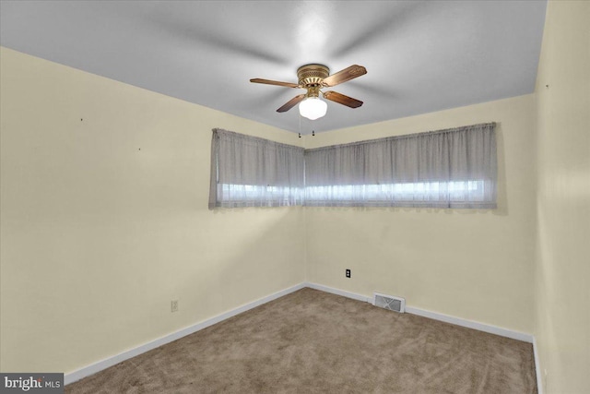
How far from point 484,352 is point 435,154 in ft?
6.77

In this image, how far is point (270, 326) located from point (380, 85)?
9.06 feet

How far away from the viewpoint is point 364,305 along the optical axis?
3.69 metres

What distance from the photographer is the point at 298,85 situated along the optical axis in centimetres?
216

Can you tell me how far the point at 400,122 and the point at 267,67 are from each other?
2.10 m

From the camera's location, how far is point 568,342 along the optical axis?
3.54 feet

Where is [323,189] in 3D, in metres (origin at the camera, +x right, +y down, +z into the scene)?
(0.44, -0.11, 4.29)

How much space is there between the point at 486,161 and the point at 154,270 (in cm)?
360

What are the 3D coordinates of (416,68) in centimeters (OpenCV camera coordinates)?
(97, -102, 221)

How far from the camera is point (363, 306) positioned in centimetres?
366

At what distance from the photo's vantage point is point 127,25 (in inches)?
66.6

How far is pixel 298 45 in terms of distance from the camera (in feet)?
6.15

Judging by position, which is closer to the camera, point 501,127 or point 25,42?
point 25,42

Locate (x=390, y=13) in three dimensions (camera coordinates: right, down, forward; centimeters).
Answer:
(54, -103, 155)

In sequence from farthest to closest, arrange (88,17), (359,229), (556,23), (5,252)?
(359,229), (5,252), (88,17), (556,23)

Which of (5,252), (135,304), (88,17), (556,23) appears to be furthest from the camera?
(135,304)

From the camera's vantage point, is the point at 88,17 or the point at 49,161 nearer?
the point at 88,17

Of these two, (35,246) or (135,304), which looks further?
(135,304)

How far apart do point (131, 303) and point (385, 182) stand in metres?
3.16

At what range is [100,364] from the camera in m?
2.33

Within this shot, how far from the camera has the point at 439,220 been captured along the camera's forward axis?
3268 millimetres

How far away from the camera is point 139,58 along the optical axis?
6.84ft

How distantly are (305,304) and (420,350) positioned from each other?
156 cm
